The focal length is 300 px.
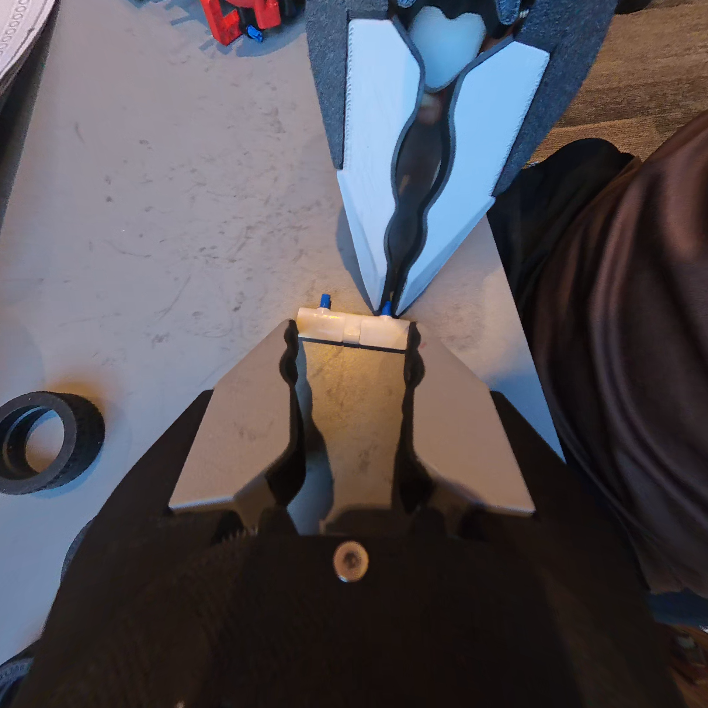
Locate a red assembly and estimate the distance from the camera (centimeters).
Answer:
(241, 19), 19.1 centimeters

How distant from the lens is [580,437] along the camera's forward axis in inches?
8.38

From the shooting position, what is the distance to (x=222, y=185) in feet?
0.570

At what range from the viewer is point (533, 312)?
0.254 m

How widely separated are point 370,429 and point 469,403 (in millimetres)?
65

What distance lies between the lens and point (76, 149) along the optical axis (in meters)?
0.178

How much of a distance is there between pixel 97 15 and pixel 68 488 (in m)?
0.306

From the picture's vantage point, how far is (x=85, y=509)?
0.435ft

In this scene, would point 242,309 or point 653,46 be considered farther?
point 653,46

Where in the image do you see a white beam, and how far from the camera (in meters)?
(350, 328), 0.147 meters

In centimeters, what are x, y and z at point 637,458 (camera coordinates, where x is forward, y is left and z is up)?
(17.7, -16.9, -6.2)

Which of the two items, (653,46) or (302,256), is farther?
(653,46)

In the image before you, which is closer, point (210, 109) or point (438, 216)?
point (438, 216)

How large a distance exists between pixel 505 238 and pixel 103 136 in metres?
0.305

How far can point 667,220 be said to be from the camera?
0.169m

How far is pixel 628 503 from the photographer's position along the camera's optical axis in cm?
19.8

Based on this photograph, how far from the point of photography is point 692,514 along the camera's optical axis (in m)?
0.168

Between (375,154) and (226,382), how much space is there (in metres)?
0.098

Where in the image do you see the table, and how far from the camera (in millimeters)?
[160, 184], 174 millimeters

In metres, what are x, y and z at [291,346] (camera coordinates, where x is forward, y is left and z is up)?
(0.116, 0.025, 0.003)
